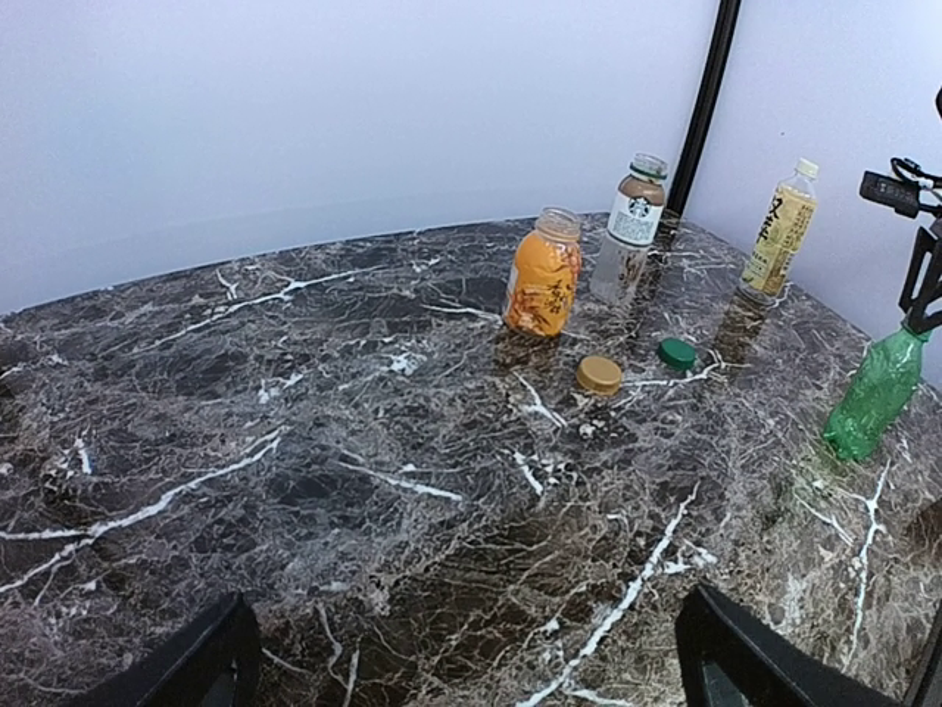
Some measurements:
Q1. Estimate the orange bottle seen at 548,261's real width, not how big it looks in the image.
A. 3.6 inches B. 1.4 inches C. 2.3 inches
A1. C. 2.3 inches

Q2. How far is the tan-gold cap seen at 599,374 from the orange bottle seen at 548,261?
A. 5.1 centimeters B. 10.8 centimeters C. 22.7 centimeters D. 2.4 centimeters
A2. B. 10.8 centimeters

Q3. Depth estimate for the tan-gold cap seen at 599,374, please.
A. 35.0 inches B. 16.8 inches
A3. B. 16.8 inches

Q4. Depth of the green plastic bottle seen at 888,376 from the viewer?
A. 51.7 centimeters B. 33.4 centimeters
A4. B. 33.4 centimeters

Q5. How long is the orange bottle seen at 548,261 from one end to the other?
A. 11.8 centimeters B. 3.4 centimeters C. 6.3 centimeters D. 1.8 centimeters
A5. A. 11.8 centimeters

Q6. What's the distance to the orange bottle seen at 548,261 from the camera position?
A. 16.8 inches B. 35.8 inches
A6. A. 16.8 inches

